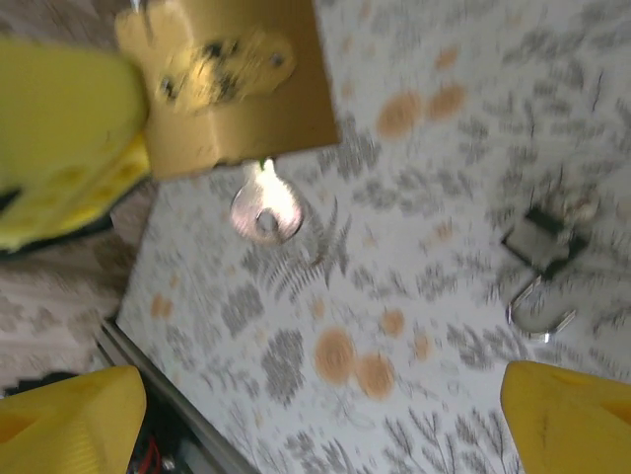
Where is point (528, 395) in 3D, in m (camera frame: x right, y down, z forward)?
(0.046, 0.035, 0.083)

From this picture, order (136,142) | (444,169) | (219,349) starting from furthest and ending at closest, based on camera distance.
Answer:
(219,349), (444,169), (136,142)

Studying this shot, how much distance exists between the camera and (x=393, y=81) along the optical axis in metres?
0.323

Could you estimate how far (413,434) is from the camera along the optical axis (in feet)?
0.754

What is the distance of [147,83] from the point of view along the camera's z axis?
0.296 feet

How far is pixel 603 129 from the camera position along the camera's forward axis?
199 millimetres

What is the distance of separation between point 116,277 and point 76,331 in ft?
0.374

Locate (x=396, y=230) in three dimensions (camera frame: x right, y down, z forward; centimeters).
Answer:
(5.7, -0.4, 27.9)

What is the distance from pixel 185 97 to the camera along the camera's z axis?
86 millimetres

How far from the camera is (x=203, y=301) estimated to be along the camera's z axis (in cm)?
45.6

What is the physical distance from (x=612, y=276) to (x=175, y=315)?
18.44 inches

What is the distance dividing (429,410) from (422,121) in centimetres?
19.9

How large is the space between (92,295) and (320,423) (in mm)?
591

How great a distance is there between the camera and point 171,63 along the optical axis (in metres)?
0.086

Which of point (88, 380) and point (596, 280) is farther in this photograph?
point (596, 280)

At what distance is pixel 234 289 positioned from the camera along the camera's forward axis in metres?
0.416

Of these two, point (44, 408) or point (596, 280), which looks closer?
point (44, 408)

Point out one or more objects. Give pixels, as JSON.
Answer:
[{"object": "key", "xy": [264, 211]}]
